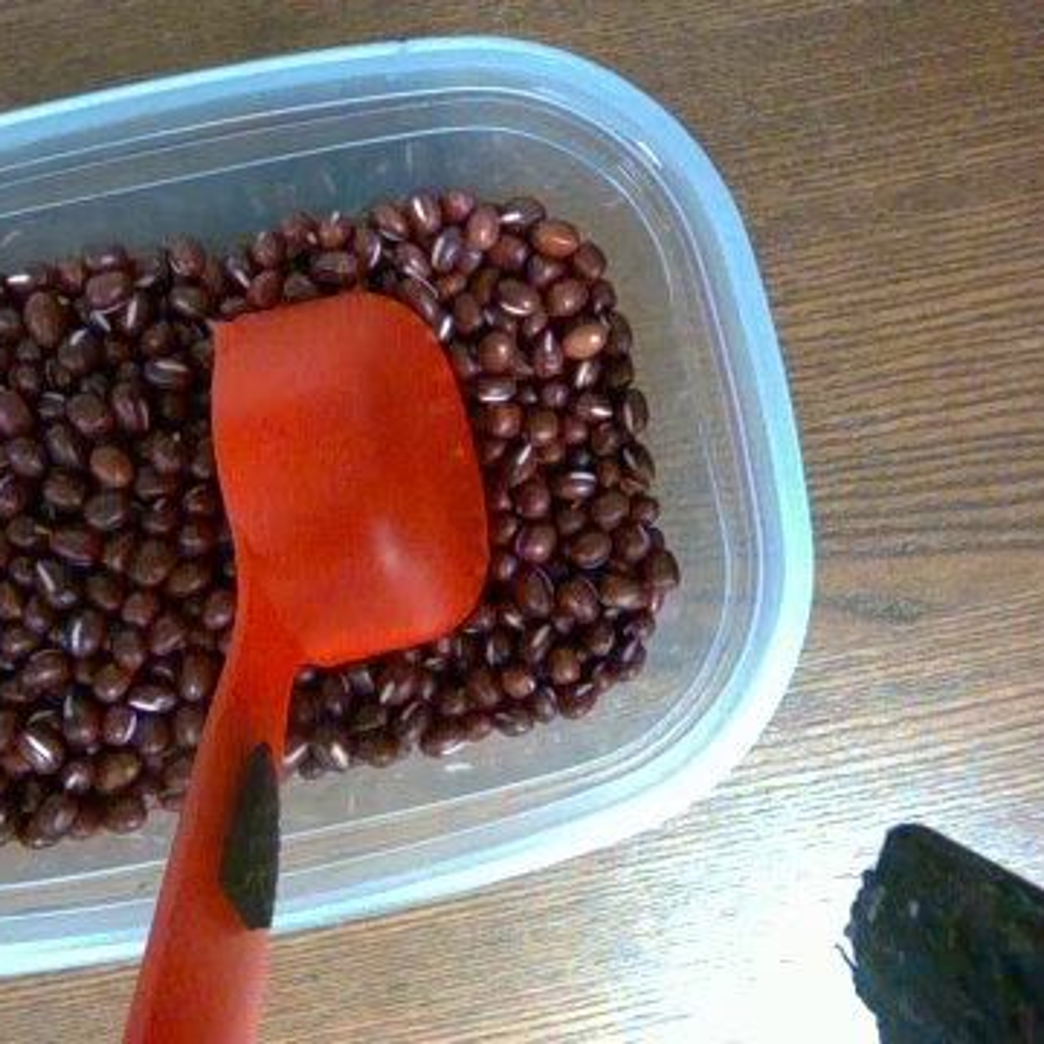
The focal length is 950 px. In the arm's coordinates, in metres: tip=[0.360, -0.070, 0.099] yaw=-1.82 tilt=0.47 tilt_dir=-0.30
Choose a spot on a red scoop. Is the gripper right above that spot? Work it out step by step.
Red scoop: pixel (352, 482)
Spot straight below the gripper: (415, 753)
Gap right in the picture ≈ -0.010 m
Gap up in the picture ≈ 0.042 m
Picture right, in the arm's axes = (cos(yaw), sin(yaw)) = (cos(-1.82), sin(-1.82)) = (-0.247, -0.969)
Picture up, in the arm's axes = (-sin(yaw), cos(yaw)) = (0.969, -0.247)
Move = gap right · picture right + gap up · picture up = -0.010 · (-0.247, -0.969) + 0.042 · (0.969, -0.247) = (0.043, -0.001) m
Target = tip + move = (0.360, -0.070) + (0.043, -0.001) = (0.403, -0.071) m
Distance to move = √(0.043² + (-0.001)²) = 0.043 m
Lined up (within 0.02 m)? 0.043 ≥ 0.02, so no
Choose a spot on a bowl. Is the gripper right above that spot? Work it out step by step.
Bowl: pixel (195, 155)
Spot straight below the gripper: (415, 753)
Gap right in the picture ≈ -0.033 m
Gap up in the picture ≈ 0.090 m
Picture right, in the arm's axes = (cos(yaw), sin(yaw)) = (cos(-1.82), sin(-1.82)) = (-0.247, -0.969)
Picture up, in the arm's axes = (-sin(yaw), cos(yaw)) = (0.969, -0.247)
Move = gap right · picture right + gap up · picture up = -0.033 · (-0.247, -0.969) + 0.090 · (0.969, -0.247) = (0.095, 0.010) m
Target = tip + move = (0.360, -0.070) + (0.095, 0.010) = (0.455, -0.060) m
Distance to move = √(0.095² + 0.010²) = 0.096 m
Lined up (within 0.02 m)? 0.096 ≥ 0.02, so no
